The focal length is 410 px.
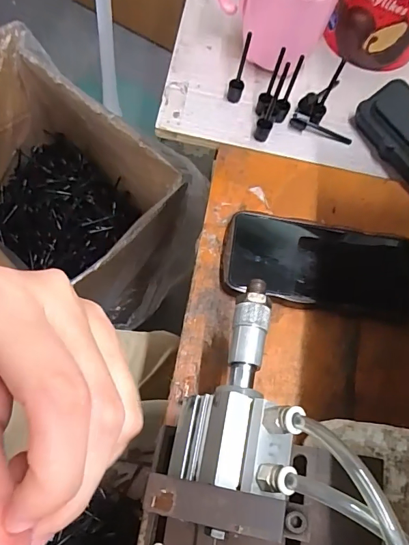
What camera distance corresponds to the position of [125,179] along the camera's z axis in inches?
36.73

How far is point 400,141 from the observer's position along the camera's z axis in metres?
0.428

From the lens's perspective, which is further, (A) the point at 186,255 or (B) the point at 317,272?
(A) the point at 186,255

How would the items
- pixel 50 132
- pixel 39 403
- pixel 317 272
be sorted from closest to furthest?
pixel 39 403
pixel 317 272
pixel 50 132

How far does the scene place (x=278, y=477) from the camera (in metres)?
0.196

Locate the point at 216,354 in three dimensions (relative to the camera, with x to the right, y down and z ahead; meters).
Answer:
(0.009, 0.069, 0.330)

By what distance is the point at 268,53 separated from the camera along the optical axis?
50.5 cm

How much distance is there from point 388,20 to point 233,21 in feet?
0.486

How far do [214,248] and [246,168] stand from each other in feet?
0.306

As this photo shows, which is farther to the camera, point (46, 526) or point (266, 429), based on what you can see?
point (266, 429)

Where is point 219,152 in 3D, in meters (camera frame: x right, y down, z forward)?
(0.012, -0.109, 0.427)

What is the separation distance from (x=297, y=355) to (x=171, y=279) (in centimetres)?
51.2

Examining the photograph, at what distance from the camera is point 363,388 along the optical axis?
1.114 feet

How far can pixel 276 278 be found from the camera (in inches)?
14.03

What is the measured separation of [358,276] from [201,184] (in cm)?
44.6

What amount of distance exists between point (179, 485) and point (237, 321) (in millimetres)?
112

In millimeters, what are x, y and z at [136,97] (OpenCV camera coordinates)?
(-211, -504, 1342)

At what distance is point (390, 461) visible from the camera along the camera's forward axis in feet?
0.854

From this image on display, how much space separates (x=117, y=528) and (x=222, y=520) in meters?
0.361

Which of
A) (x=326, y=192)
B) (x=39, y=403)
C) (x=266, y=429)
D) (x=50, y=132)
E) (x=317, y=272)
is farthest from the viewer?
(x=50, y=132)

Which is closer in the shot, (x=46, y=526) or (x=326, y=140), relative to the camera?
(x=46, y=526)

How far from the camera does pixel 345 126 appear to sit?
1.525 feet

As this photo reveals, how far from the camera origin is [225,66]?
0.468 m
